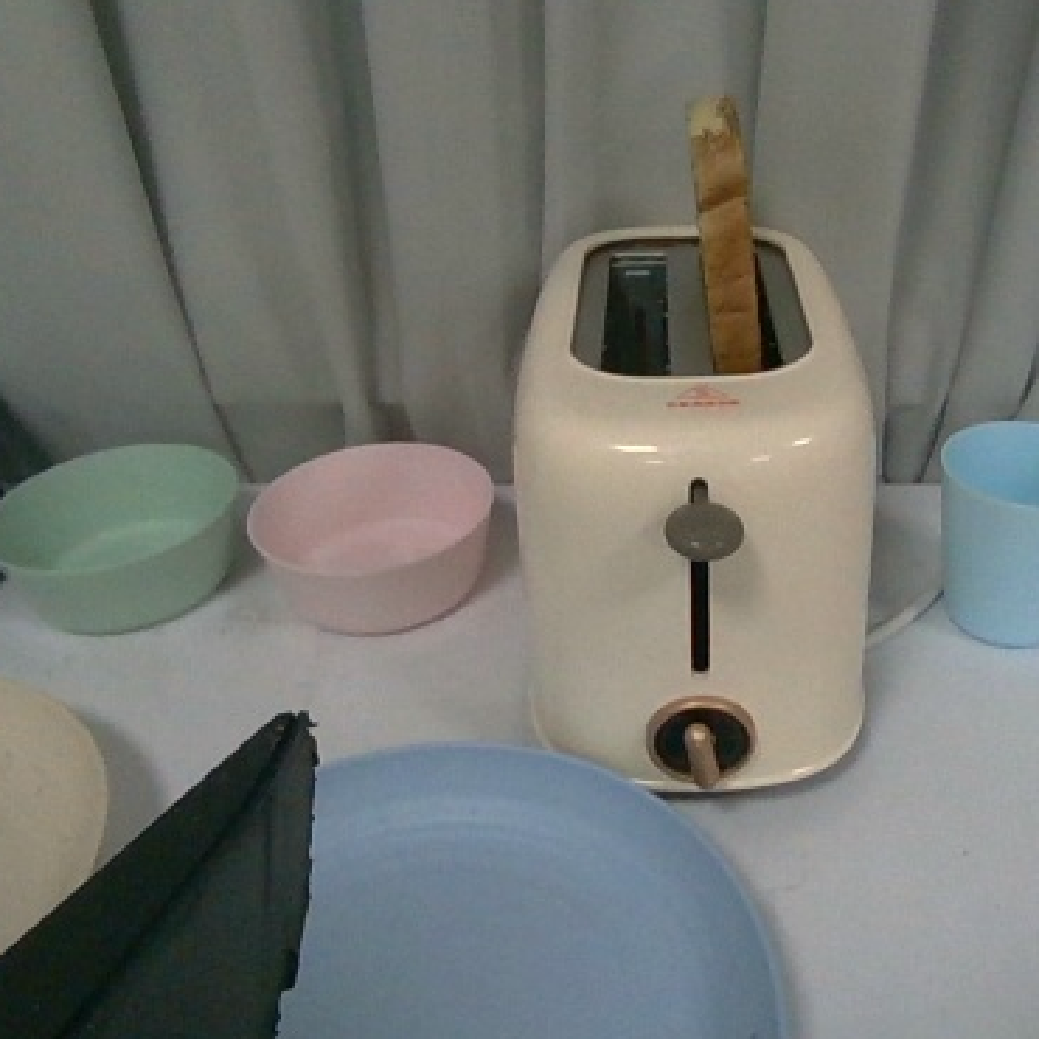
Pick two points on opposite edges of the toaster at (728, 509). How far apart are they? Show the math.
Physical span ≈ 12.2 cm
Edges: (518, 509), (871, 509)
Span in pixels = 871 - 518 = 353 px
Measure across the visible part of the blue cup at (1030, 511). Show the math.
Physical span ≈ 10.2 cm
Edges: (1030, 422), (1030, 644)
Span in pixels = 644 - 422 = 222 px
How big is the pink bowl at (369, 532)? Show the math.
Physical span ≈ 11.3 cm
Edges: (251, 539), (484, 539)
Span in pixels = 484 - 251 = 233 px
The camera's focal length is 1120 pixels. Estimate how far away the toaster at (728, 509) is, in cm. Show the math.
Depth = focal length · physical span / span in pixels = 1120 · 12.2 / 353 = 38.7 cm
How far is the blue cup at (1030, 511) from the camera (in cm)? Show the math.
Depth = focal length · physical span / span in pixels = 1120 · 10.2 / 222 = 51.5 cm
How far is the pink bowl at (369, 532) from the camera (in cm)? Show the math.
Depth = focal length · physical span / span in pixels = 1120 · 11.3 / 233 = 54.3 cm
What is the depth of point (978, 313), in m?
0.555
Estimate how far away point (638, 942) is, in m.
0.375
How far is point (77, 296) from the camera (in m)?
0.562
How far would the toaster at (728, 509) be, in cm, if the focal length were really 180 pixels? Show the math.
Depth = focal length · physical span / span in pixels = 180 · 12.2 / 353 = 6.2 cm
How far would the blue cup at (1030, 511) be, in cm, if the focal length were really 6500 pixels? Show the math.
Depth = focal length · physical span / span in pixels = 6500 · 10.2 / 222 = 298.6 cm
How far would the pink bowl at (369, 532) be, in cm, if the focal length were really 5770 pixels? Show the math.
Depth = focal length · physical span / span in pixels = 5770 · 11.3 / 233 = 279.8 cm
